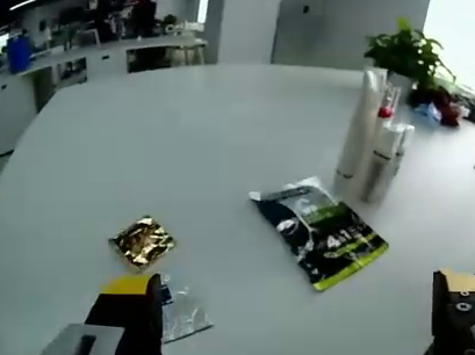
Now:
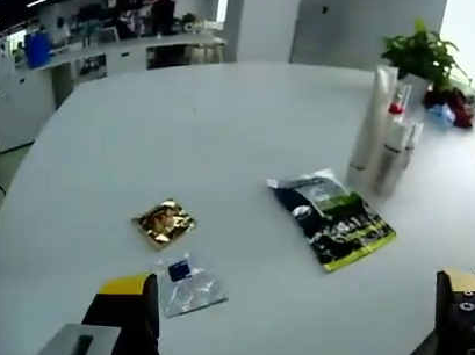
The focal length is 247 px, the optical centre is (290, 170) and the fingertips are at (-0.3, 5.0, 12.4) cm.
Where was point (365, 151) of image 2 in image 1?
[353, 158]
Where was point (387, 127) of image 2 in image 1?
[376, 132]
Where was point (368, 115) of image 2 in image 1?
[356, 120]
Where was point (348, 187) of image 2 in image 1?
[336, 196]
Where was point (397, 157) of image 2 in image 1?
[387, 164]
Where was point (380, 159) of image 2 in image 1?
[369, 166]
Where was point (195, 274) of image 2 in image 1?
[177, 299]
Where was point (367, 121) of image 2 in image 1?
[355, 126]
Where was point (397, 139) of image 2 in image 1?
[387, 145]
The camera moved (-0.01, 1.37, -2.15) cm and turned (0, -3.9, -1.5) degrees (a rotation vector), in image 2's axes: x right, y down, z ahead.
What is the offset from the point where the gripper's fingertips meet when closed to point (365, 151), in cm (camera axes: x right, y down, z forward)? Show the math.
In image 1: (353, 158)
Lens distortion: small
Without the rotation = (353, 158) rotated by (0, 3.9, 1.5) degrees = (372, 160)
Disparity in y = 160 - 151 = 9 px, too small to triangulate
Depth ≈ 34.4 cm
Right of the camera ≈ 10.8 cm
Down from the camera ≈ -2.8 cm
From the fingertips = (right, down, depth) - fingertips = (10.8, -2.8, 34.4) - (-0.3, 5.0, 12.4) = (11.1, -7.8, 22.0) cm
Between the fingers? no
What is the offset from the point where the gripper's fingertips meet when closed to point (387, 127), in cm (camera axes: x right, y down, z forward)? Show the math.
In image 1: (376, 132)
Lens distortion: small
Without the rotation = (376, 132) rotated by (0, 3.9, 1.5) degrees = (396, 134)
Disparity in x = 396 - 387 = 9 px, too small to triangulate
Depth ≈ 31.9 cm
Right of the camera ≈ 13.4 cm
Down from the camera ≈ -6.1 cm
From the fingertips = (right, down, depth) - fingertips = (13.4, -6.1, 31.9) - (-0.3, 5.0, 12.4) = (13.7, -11.1, 19.5) cm
Between the fingers? no
